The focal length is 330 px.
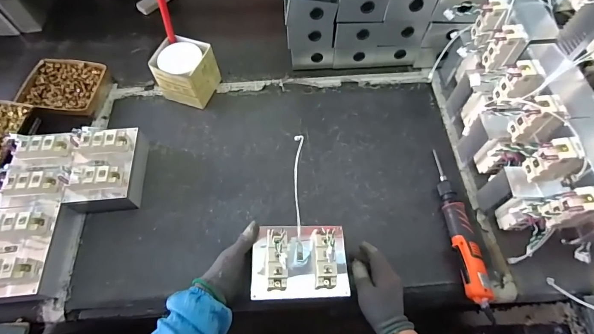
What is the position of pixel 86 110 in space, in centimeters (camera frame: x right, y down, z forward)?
(-48.4, -13.0, 77.3)

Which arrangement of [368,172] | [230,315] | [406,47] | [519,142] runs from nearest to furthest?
[230,315] < [519,142] < [368,172] < [406,47]

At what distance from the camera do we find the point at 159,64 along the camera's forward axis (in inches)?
28.34

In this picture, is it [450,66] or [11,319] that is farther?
[450,66]

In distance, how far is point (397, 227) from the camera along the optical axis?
2.159ft

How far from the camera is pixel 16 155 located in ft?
2.139

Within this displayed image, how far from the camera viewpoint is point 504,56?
0.640 meters

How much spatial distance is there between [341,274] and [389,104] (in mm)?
439

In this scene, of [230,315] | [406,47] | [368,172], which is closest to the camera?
[230,315]

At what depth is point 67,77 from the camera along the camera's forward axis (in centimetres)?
80.4

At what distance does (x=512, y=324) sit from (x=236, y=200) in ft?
2.306

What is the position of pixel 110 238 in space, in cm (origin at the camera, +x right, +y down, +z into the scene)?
(-36.0, 13.9, 65.3)

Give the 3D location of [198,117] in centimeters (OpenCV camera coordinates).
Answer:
(-23.0, -11.6, 78.1)

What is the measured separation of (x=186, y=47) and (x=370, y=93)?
1.457ft

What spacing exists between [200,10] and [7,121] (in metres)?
0.535

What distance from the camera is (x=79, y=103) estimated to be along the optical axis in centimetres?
78.1

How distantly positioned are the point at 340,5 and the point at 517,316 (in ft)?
2.635

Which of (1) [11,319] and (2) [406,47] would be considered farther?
(2) [406,47]

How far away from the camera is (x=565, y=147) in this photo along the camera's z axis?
0.482m

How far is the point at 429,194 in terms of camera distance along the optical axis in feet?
2.270

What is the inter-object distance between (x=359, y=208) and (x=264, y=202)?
0.648ft

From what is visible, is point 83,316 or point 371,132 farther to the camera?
point 371,132

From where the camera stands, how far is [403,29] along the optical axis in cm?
75.6
